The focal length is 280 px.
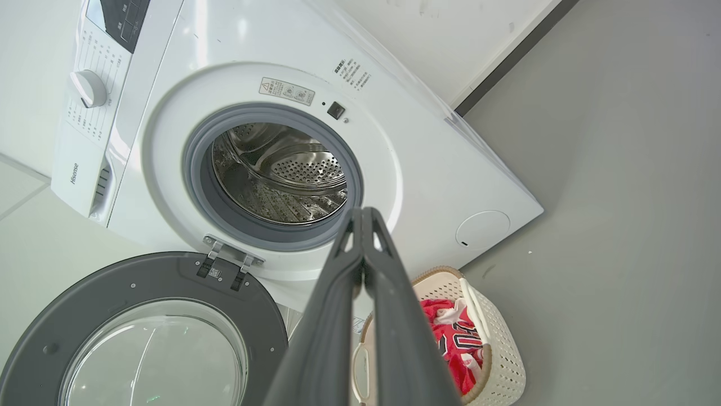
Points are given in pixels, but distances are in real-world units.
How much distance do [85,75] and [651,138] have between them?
95.5cm

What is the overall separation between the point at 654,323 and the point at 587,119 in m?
0.448

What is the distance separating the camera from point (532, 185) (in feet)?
2.145

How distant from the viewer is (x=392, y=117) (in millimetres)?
437

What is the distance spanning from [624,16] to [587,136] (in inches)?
14.70

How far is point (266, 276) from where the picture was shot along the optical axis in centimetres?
68.0

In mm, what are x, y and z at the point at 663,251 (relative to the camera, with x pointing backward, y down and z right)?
(-398, 81, 464)

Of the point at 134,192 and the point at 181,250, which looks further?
the point at 181,250

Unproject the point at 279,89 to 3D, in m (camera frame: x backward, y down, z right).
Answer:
(-0.429, -0.170, -0.121)

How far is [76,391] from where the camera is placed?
1.406 feet

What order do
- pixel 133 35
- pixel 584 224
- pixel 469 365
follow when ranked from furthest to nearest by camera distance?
pixel 584 224, pixel 469 365, pixel 133 35

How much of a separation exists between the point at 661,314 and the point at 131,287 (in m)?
0.863

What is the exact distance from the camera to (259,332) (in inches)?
23.54

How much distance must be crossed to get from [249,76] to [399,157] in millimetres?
266

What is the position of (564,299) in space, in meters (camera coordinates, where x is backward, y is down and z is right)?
(-0.479, 0.178, 0.365)

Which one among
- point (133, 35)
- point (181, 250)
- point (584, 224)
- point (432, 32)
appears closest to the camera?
point (133, 35)

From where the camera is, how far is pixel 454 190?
1.714 ft

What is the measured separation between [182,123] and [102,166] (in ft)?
0.593

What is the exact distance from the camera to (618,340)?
0.392 meters

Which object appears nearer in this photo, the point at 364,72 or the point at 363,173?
the point at 364,72

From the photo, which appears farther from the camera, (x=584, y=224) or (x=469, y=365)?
(x=584, y=224)

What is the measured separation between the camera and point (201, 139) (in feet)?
1.561

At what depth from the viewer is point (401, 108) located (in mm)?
428
